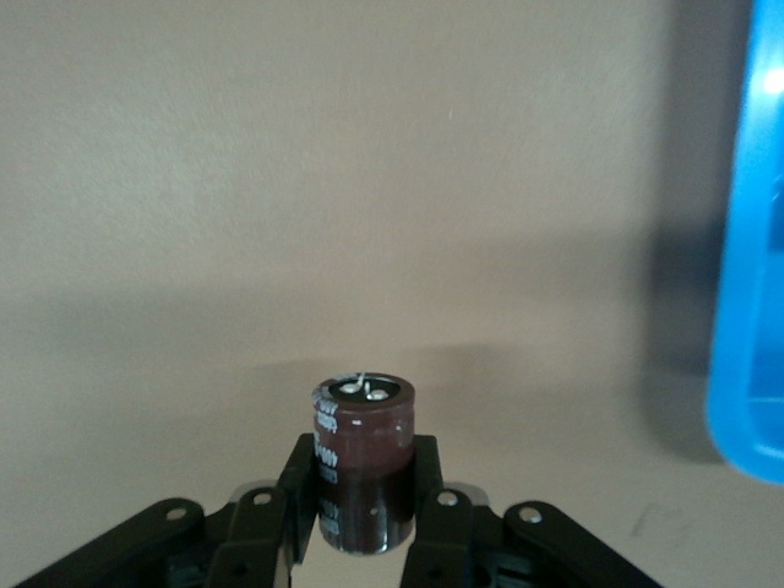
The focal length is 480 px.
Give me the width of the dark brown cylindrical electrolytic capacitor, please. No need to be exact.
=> ~3 centimeters
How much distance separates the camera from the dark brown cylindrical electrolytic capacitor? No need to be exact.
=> ~13 centimeters
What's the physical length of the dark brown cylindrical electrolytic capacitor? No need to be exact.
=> ~5 centimeters
